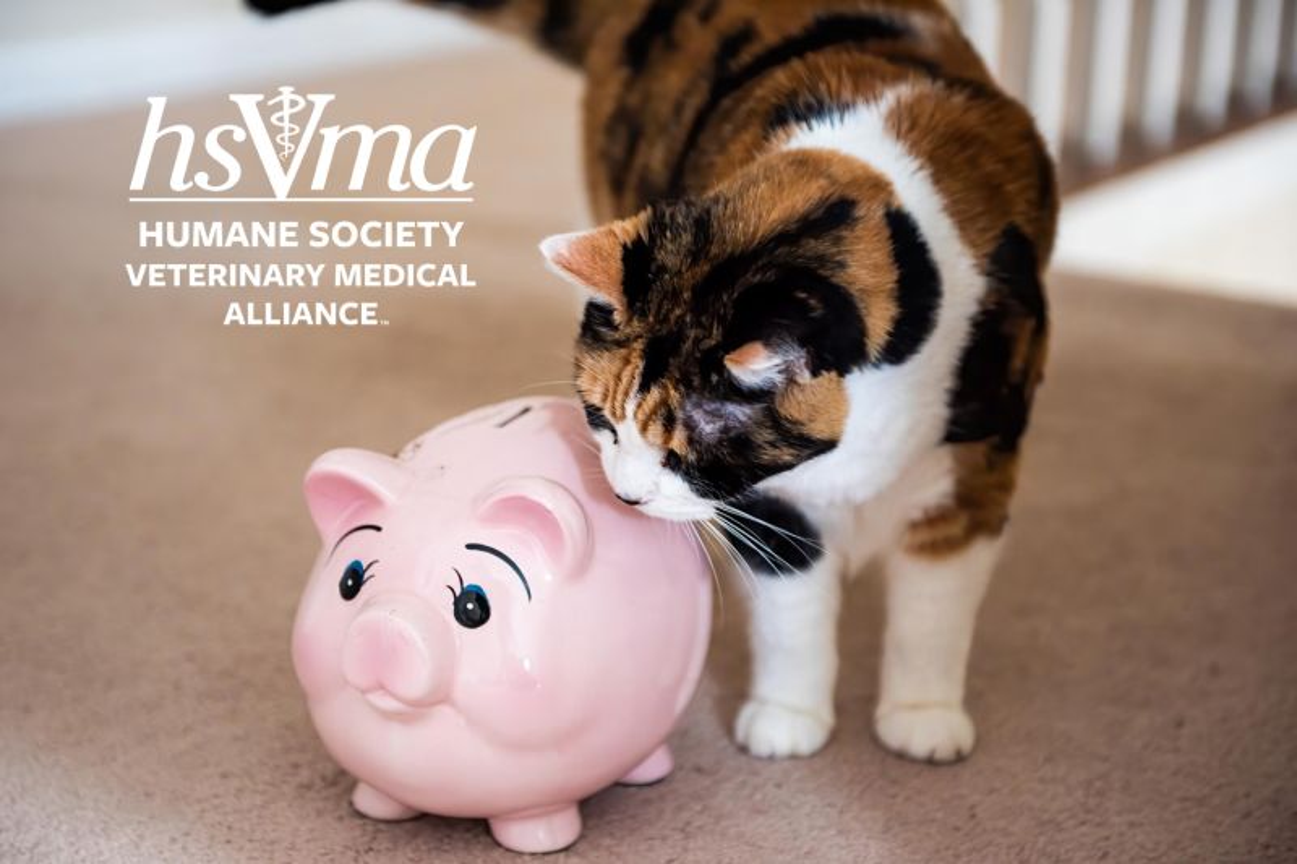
**the piggy bank located at (496, 623) how wide**
6.3 inches.

